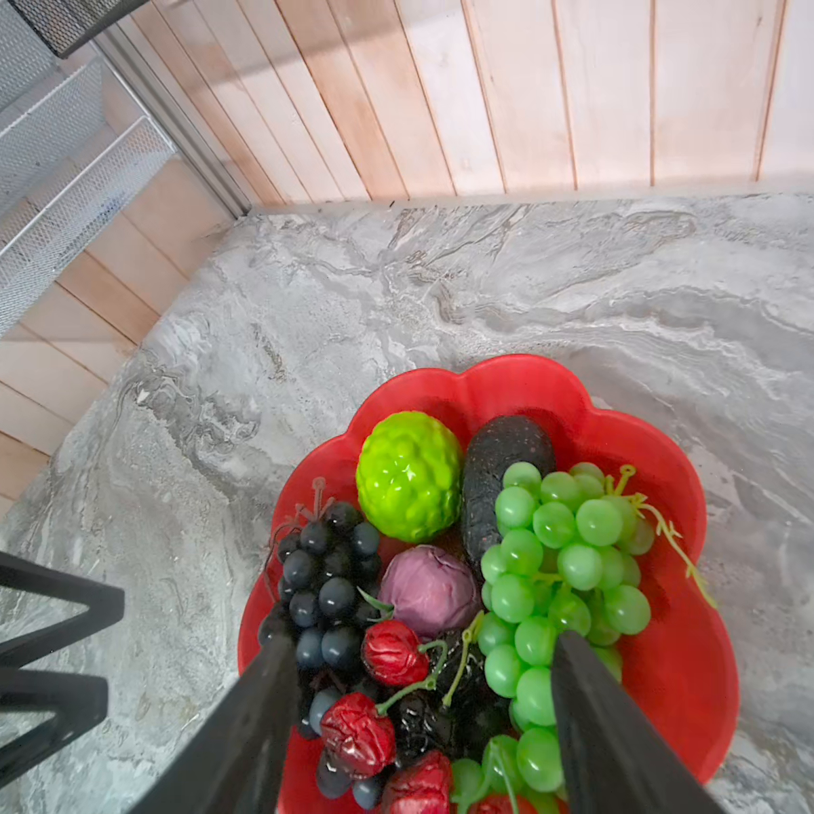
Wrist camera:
Input: Up or down, and how much, to bring the fingers in line with the black berry in the wrist camera picture?
Output: down: 4.6 inches
Input: Where along the depth axis is the lime-green ball, counting from the camera?
Output: roughly 9.8 inches
Input: Relative to the gripper, how far over to the left or right is the lime-green ball?
Output: left: 0.1 inches
Input: side-to-side offset of the red flower-shaped fruit bowl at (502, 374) from fingertips
Output: right: 2.2 inches
Input: What's the approach distance from the fingertips to the black berry?
Output: roughly 2.1 inches
